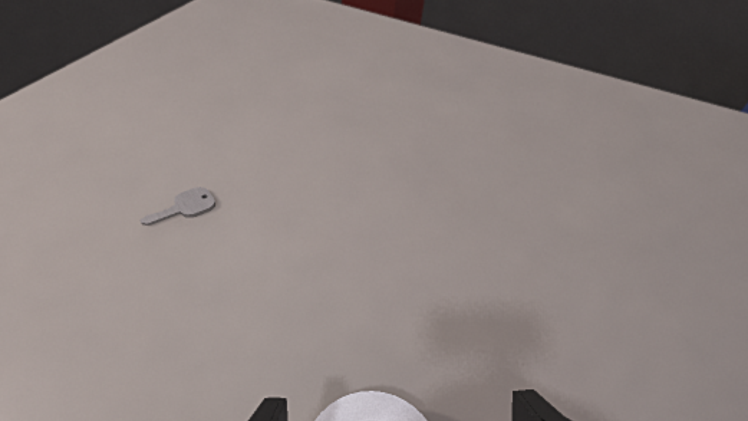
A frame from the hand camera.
Operator: Is pixel (697,199) to your left, gripper-wise? Reply YES or NO.
Robot: NO.
Operator: How much do the fingers need to go left or right to get in line with the key? Tell me briefly.
Robot: For the key: 133 mm to the left.
Operator: how far is the hand from pixel (201,89) at the finger tips
Tell me briefly.
Robot: Around 342 mm to pixel (201,89).
Operator: gripper pushed 58 mm where it points... still short of the key? Reply YES or NO.
Robot: YES.
Operator: To have my jaws aim straight at the key, which way in my camera view: up or down? Tell me briefly.
Robot: Up, as the camera sees it.
Operator: Along the gripper's forward direction, how far do the fingertips have left to pixel (697,199)? Tell me briefly.
Robot: 192 mm in the pointing direction.
